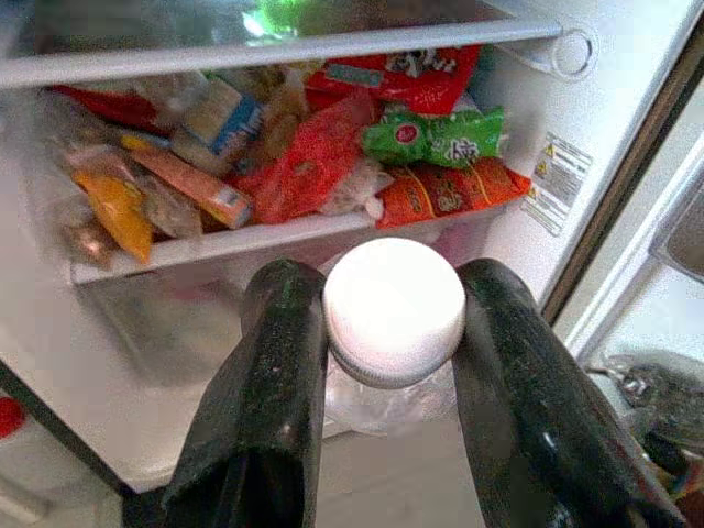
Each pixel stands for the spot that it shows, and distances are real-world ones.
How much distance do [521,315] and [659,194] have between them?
43.6 centimetres

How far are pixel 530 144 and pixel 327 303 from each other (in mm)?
538

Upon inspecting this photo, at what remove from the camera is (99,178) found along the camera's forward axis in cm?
47.0

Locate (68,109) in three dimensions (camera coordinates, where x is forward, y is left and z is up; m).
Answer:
(0.513, 0.329, 0.175)

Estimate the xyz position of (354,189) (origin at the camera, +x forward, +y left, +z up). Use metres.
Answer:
(0.530, 0.002, 0.085)

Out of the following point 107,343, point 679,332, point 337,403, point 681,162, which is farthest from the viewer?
point 107,343

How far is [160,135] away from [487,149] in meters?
0.393

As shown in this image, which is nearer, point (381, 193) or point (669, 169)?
point (669, 169)

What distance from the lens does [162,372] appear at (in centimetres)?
66.0

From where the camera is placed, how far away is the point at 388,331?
0.082 meters

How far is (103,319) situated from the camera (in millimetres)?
546

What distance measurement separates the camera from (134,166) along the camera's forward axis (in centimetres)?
50.6

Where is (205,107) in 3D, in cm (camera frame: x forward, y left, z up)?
(52.4, 17.6, 18.1)

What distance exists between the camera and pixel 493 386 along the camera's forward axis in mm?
68

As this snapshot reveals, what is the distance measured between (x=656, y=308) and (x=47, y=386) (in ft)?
2.033

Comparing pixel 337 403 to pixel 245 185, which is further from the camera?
pixel 245 185

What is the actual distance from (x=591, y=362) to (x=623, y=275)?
0.149 meters

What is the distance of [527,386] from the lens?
63 millimetres

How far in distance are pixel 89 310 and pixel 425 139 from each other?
0.442 metres

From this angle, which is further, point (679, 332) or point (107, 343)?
point (107, 343)

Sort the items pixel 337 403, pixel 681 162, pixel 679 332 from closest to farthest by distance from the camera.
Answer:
pixel 337 403 → pixel 681 162 → pixel 679 332

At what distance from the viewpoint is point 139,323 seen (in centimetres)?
57.6

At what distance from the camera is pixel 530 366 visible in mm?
66
